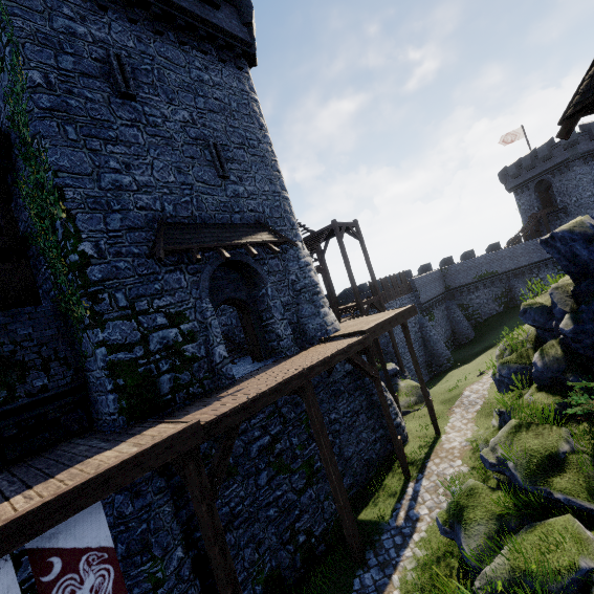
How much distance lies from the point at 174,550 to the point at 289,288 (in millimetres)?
9648

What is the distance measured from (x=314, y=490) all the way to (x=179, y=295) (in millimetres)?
7993

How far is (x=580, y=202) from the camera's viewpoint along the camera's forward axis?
37768 millimetres

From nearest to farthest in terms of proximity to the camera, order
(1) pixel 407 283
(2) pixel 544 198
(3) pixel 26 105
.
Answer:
(3) pixel 26 105, (1) pixel 407 283, (2) pixel 544 198

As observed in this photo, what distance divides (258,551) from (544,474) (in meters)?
7.54

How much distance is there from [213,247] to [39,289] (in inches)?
243

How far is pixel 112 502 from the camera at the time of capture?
7.69 metres

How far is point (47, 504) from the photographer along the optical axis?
16.2ft

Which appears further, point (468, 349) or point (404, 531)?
point (468, 349)

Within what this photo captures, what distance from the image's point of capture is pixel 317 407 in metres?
9.98

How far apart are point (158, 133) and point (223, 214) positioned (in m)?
3.42

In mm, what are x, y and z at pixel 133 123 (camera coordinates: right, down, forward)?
(-5384, -5714, 11054)

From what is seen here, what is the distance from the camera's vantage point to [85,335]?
9.37 metres

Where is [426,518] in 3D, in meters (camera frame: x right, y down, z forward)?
(4.10, 6.99, 10.55)

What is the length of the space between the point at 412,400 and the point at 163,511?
54.7 ft

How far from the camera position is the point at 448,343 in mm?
36364

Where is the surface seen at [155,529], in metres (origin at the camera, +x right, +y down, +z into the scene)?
(-3.27, 5.37, 7.64)

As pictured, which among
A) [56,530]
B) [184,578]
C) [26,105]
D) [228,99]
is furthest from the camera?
[228,99]

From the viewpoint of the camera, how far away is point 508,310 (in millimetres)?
38344

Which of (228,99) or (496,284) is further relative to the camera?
(496,284)

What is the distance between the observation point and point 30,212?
10081 mm

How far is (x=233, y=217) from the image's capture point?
1322cm

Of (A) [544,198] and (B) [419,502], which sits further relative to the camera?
(A) [544,198]
